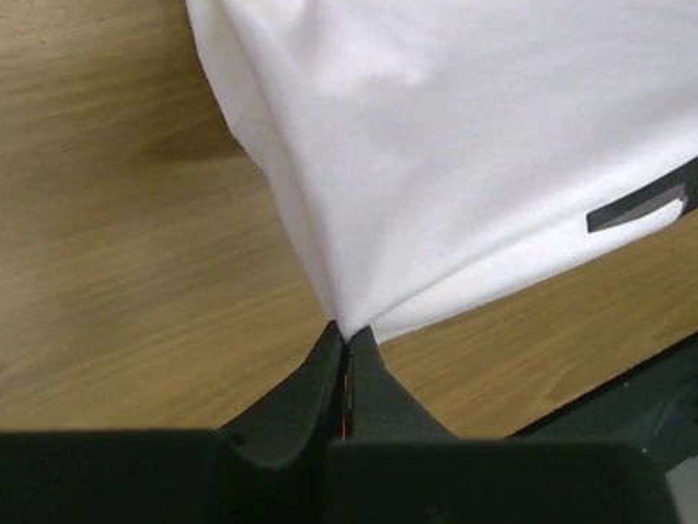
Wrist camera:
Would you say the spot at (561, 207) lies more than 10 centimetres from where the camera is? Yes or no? Yes.
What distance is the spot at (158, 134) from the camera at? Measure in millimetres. Roughly 236 millimetres from the viewpoint.
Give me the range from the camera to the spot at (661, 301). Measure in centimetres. The spot at (661, 301) sits about 41.7 centimetres away.
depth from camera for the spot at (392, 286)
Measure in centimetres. It's 13.1 centimetres away.
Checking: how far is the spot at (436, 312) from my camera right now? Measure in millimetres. I'd estimate 144 millimetres.
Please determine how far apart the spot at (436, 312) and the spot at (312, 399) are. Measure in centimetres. Roughly 6.1 centimetres.
